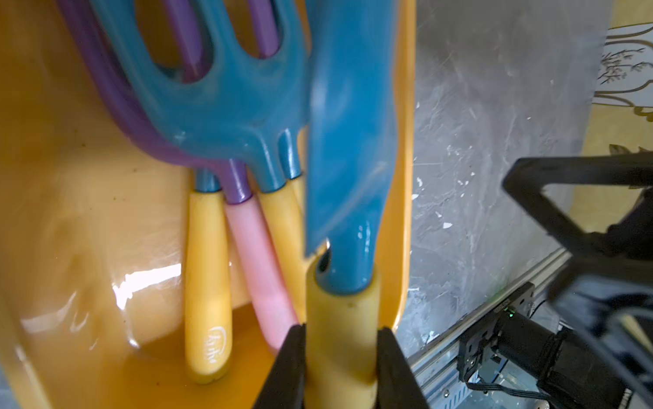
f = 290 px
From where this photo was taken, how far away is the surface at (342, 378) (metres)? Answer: 0.072 metres.
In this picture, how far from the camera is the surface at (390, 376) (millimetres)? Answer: I'd estimate 73 millimetres.
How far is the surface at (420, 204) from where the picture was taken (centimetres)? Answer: 28.1 centimetres, roughly.
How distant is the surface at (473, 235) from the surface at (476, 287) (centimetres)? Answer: It comes to 8.3 centimetres.
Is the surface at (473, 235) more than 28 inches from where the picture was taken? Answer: nope
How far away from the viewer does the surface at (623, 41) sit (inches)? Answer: About 18.8 inches from the camera.
